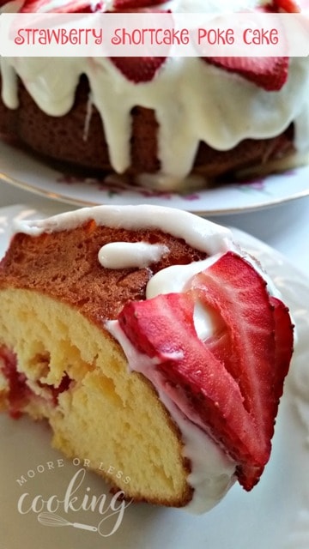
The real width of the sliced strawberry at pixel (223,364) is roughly three centimetres.
